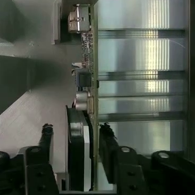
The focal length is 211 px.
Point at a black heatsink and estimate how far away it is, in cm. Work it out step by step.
Location: (79, 152)
Opposite edges: (67, 149), (90, 149)
Apparent size = 90 - 67 = 23 px
Physical size ≈ 1.2 cm
Distance from the camera = focal length × physical size / apparent size = 211 × 1.2 / 23 = 11.0 cm
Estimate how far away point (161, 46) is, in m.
0.20
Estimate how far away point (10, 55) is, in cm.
19.0
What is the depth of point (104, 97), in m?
0.20
